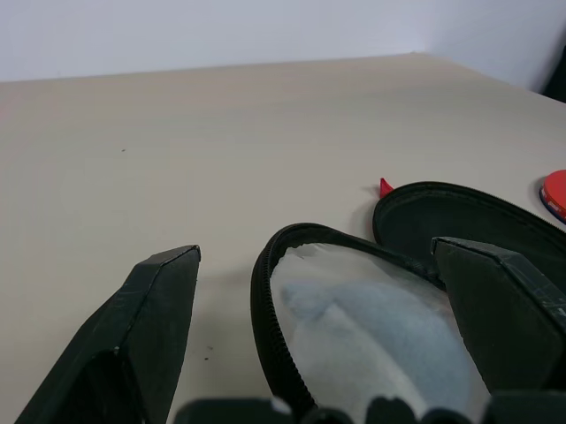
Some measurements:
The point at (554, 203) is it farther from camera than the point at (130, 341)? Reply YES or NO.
YES

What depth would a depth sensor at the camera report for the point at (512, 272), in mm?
The camera is 71 millimeters from the point at (512, 272).

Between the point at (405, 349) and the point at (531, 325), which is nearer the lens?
Should be the point at (531, 325).

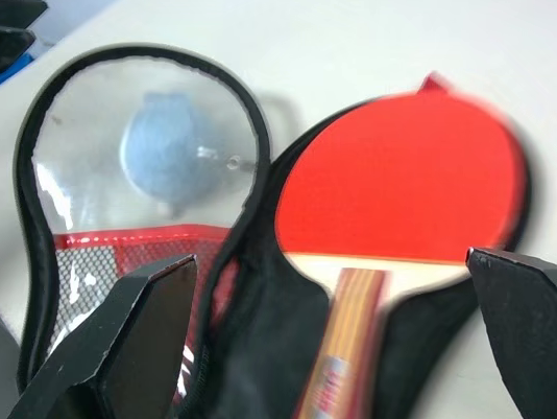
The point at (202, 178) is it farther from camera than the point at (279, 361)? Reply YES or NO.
YES

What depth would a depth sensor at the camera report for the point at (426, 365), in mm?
The camera is 190 millimeters from the point at (426, 365).

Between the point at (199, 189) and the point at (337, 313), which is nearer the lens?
Should be the point at (337, 313).

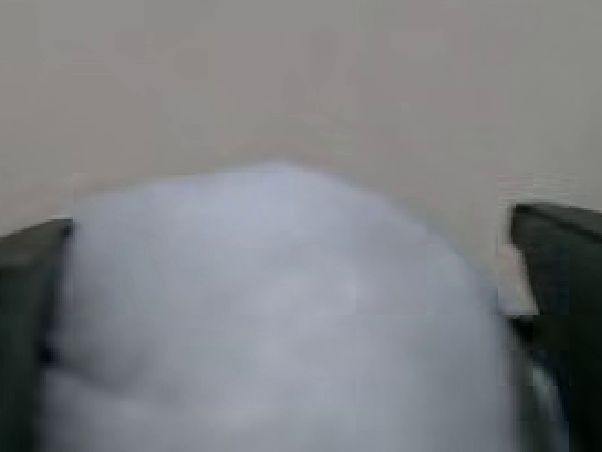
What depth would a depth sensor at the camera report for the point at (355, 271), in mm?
The camera is 88 millimeters from the point at (355, 271).

